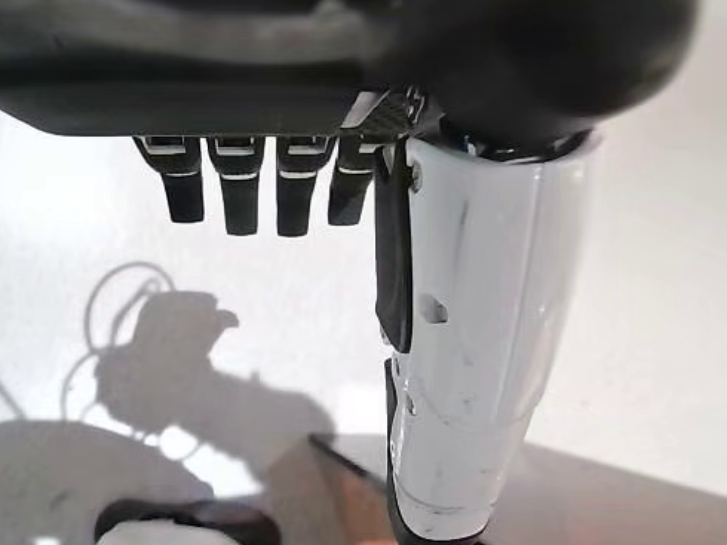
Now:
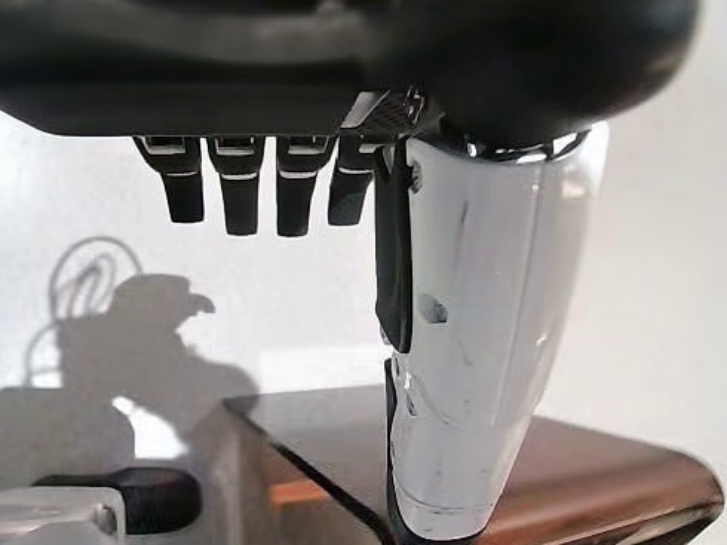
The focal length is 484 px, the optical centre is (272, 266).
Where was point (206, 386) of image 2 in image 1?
[292, 419]
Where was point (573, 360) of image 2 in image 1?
[702, 432]
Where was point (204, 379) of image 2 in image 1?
[289, 410]
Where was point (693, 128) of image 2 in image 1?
out of view
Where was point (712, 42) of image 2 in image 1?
out of view
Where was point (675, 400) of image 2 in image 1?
out of view
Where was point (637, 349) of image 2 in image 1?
out of view
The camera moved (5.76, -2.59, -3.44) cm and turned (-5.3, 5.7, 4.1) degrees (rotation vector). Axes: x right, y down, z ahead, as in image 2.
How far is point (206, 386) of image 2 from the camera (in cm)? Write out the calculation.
In image 1: (292, 419)
Lens distortion: small
Without the rotation = (292, 419) rotated by (5.3, -5.7, -4.1) degrees = (253, 371)
Parallax in x = 253 − 206 = 47 px
Pixels from centre = 253 − 272 = -19 px
Depth = (focal length × move right − pixels from centre × move ahead) ÷ parallax = (484 × 5.76 − (-19) × (-3.44)) ÷ 47 = (2787.84 − 65.36) ÷ 47 = 2722.48 ÷ 47 = 57.9 cm
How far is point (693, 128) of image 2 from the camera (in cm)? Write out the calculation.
In image 1: out of view, so can't triangulate
Estimated depth ≈ 99.7 cm
